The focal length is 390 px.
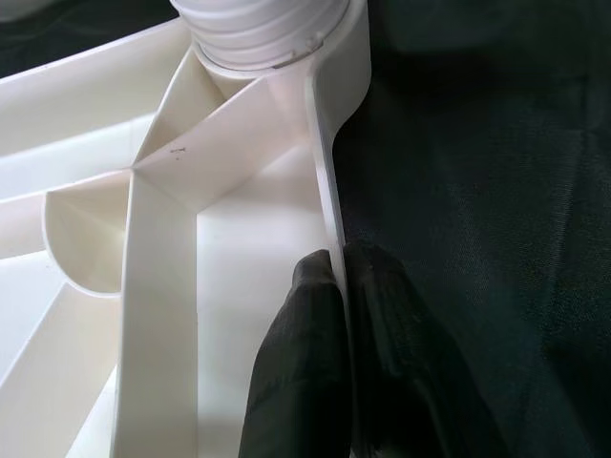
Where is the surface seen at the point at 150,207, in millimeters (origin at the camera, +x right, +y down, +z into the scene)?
(-54, -8, 134)

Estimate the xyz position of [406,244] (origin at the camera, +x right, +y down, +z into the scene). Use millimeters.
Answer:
(33, 5, 128)

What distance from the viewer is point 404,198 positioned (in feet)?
0.439

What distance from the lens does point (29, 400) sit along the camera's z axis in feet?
0.408

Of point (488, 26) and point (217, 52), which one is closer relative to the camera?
point (217, 52)

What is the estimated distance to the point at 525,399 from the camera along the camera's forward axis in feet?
0.348

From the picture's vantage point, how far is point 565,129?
0.130 m

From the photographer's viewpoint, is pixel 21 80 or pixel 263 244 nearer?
pixel 263 244

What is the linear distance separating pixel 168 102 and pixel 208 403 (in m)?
0.109

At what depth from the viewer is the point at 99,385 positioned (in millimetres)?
129

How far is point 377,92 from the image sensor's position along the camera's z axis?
0.150 meters

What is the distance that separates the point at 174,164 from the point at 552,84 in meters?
0.136

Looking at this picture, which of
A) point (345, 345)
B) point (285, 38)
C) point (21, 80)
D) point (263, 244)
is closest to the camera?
point (345, 345)

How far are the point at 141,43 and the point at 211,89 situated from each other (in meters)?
0.035

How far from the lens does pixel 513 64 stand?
142 millimetres

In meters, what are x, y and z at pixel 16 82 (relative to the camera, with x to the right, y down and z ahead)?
(-0.138, -0.070, 0.184)

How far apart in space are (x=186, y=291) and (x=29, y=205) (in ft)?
0.230

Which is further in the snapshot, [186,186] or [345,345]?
[186,186]

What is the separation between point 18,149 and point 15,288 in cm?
8.4

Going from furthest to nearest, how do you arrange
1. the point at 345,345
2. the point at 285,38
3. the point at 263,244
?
the point at 263,244, the point at 285,38, the point at 345,345

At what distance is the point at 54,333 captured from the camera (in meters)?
0.131

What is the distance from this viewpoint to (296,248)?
13.5cm

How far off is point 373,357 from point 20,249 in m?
0.174
